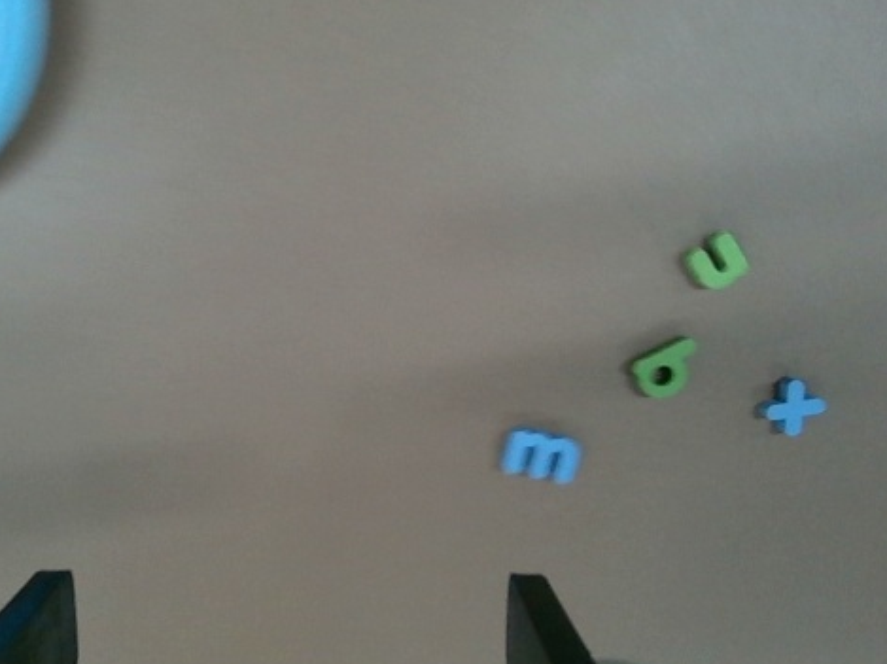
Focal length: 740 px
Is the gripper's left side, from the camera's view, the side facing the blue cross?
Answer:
No.
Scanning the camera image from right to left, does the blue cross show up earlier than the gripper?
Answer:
Yes.
